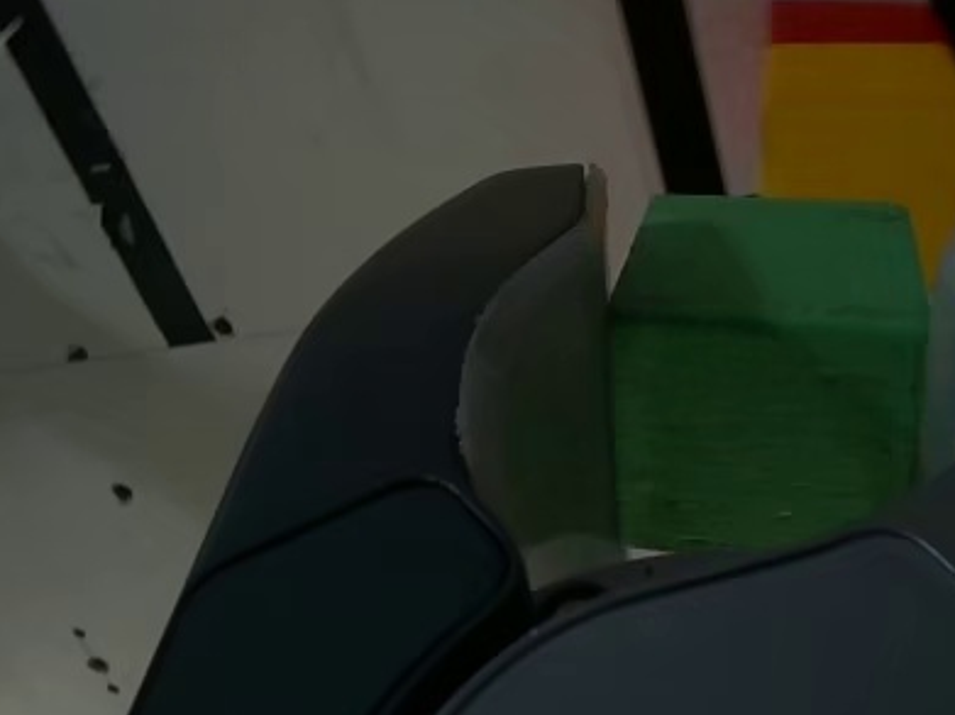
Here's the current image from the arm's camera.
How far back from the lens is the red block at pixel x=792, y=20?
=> approx. 24.9 cm
